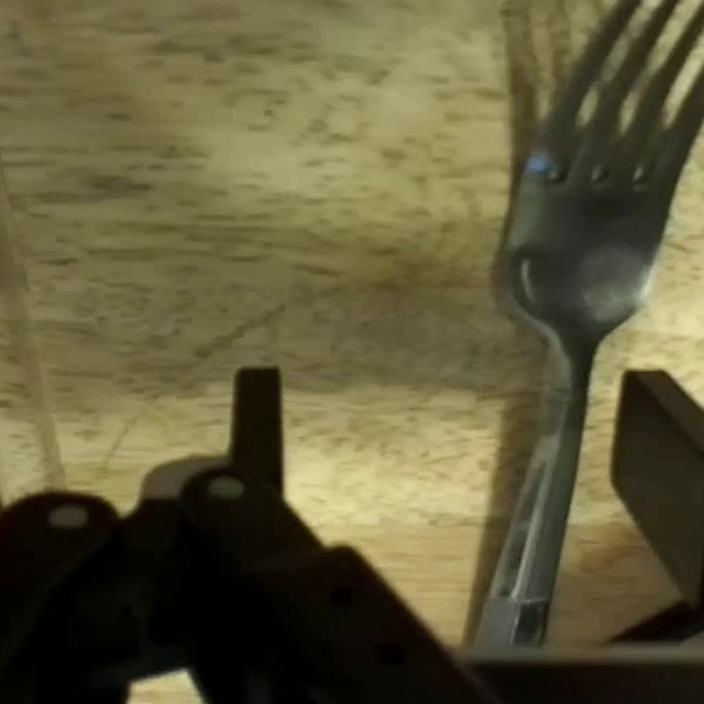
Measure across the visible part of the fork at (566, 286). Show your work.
Real size ≈ 2.5 cm
Edges: (497, 262), (635, 310)
Apparent size = √((635 − 497)² + (310 − 262)²) = 146 px
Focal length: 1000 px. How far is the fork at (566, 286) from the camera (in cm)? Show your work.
Distance from the camera = focal length × real size ÷ apparent size = 1000 × 2.5 ÷ 146 = 17.1 cm
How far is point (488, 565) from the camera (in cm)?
22.2
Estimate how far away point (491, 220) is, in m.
0.17
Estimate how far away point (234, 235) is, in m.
0.17
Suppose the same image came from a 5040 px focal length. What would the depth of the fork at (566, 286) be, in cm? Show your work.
Distance from the camera = focal length × real size ÷ apparent size = 5040 × 2.5 ÷ 146 = 86.3 cm
